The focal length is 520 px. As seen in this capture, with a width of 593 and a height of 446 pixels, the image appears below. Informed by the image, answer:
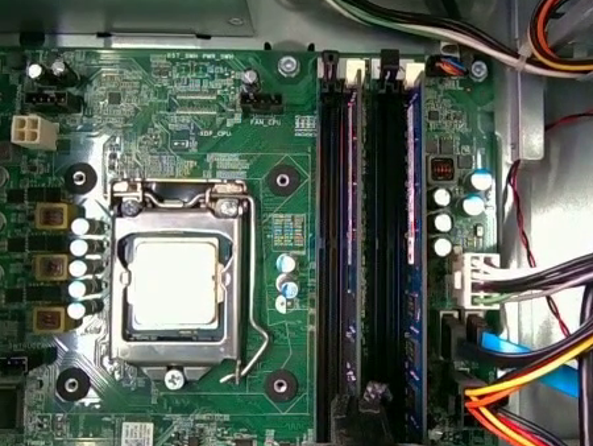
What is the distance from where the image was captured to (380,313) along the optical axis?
190 millimetres

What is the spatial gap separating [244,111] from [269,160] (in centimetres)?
2.1

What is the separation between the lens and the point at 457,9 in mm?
207

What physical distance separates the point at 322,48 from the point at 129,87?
76 millimetres

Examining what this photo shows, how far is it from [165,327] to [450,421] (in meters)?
0.110

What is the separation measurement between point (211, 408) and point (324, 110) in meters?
0.117

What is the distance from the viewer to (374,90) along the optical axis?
18.9cm

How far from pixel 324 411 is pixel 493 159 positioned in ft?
0.370

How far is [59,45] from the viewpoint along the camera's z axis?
209mm

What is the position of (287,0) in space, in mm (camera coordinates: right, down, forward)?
(-3, -90, 210)

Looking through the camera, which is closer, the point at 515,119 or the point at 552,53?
the point at 552,53

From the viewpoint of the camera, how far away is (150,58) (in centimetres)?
20.0

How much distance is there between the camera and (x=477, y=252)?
0.190 metres

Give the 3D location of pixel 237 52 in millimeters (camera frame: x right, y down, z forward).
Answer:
(-22, -65, 200)

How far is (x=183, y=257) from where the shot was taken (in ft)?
0.625

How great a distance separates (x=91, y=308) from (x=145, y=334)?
0.022 m

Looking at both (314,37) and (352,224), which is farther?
(314,37)

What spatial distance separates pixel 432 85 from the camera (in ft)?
0.649

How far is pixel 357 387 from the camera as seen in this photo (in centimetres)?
18.2

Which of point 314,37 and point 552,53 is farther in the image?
point 314,37

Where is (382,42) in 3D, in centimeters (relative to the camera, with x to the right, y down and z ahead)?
(3.5, -7.2, 20.6)
